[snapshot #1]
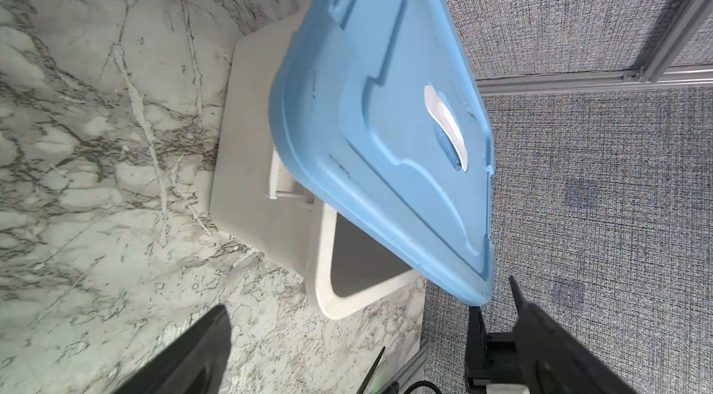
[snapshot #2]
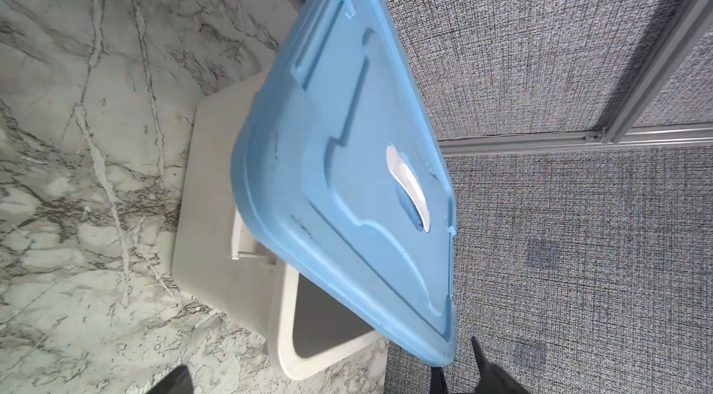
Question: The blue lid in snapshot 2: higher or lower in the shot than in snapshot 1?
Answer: lower

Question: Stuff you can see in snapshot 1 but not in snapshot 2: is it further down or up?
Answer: down

